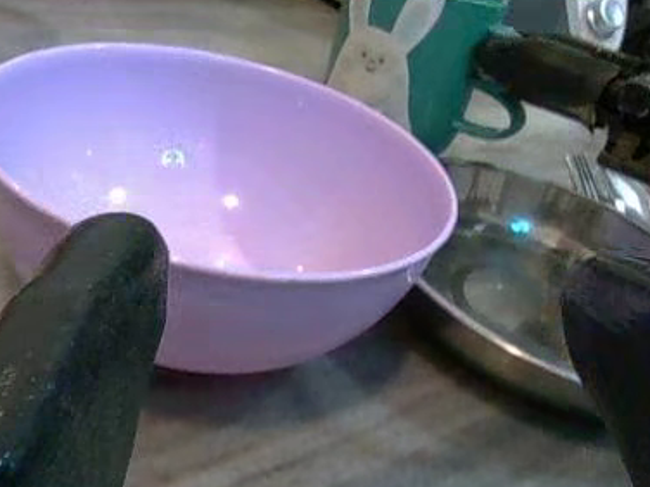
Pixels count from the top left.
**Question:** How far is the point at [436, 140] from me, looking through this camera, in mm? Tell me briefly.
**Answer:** Relative to the camera, the point at [436, 140] sits at a depth of 348 millimeters.

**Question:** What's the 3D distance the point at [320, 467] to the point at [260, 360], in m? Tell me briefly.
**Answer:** The point at [260, 360] lies at a distance from the point at [320, 467] of about 0.036 meters.

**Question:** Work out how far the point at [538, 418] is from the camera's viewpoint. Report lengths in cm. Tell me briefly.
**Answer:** Measured from the camera, the point at [538, 418] is 23.3 centimeters away.

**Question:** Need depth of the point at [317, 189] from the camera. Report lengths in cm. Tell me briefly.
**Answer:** The z-distance from the camera to the point at [317, 189] is 25.2 centimeters.

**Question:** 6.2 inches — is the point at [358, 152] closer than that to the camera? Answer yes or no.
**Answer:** no

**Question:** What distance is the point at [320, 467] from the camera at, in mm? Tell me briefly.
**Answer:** The point at [320, 467] sits 191 millimeters from the camera.

